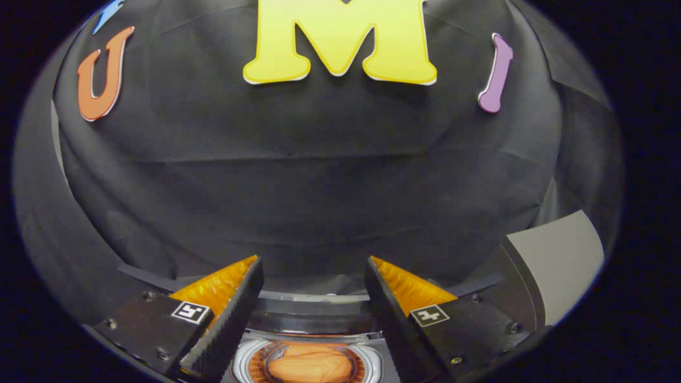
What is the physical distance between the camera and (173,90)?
0.828ft

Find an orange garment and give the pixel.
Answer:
[310,369]

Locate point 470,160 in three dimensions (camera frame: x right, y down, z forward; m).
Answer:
(0.365, -0.093, 0.486)

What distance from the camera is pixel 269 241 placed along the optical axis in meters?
0.549

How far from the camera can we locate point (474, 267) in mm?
797

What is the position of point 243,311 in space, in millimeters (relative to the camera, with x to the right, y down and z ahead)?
(-52, 80, 89)

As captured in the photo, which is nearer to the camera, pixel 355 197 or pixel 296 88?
pixel 296 88

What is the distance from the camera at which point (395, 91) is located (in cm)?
34.4

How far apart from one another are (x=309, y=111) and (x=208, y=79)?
0.213 m

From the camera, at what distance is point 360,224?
55.1 centimetres

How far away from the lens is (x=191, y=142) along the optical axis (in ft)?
1.094

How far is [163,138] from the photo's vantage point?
30.8cm

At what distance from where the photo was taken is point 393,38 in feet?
0.867

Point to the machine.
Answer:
(308,297)

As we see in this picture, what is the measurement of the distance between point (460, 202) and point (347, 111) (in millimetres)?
475

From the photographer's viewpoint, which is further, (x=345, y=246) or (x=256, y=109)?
(x=345, y=246)

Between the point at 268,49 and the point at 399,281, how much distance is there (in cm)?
40.0

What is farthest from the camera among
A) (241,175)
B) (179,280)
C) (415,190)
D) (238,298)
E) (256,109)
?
(179,280)

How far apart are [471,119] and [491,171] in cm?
23.6
